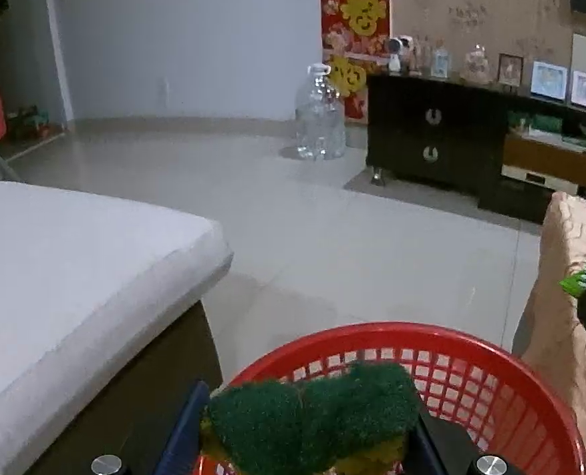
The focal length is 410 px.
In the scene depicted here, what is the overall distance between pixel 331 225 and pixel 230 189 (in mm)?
514

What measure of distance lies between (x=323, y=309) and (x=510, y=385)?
2.577 feet

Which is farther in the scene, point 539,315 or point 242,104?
point 242,104

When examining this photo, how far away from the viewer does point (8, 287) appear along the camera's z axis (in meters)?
0.38

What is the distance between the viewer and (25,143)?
10.215ft

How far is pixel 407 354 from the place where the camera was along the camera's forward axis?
0.27 m

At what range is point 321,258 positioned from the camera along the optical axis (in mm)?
1185

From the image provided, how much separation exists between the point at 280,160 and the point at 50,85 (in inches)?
103.75

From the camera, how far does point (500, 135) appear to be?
126.7cm

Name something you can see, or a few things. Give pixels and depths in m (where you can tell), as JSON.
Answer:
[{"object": "red plastic basket", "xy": [496, 377], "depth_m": 0.231}, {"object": "water jug", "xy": [321, 117]}, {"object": "dark TV cabinet", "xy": [457, 137], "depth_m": 1.343}, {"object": "tiled floor", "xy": [363, 237], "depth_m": 1.276}]

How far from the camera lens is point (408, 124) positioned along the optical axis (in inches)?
55.21

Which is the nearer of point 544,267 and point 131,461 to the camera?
point 131,461

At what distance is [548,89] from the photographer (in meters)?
1.14

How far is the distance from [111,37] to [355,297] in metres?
2.66

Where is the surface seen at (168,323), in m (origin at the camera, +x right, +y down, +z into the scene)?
(-0.145, 0.098, 0.455)

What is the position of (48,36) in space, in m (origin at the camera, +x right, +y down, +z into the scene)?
(-2.081, -1.807, 2.809)

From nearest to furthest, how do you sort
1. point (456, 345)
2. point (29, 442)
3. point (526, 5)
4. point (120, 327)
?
point (456, 345), point (29, 442), point (120, 327), point (526, 5)

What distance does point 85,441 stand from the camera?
0.37 metres
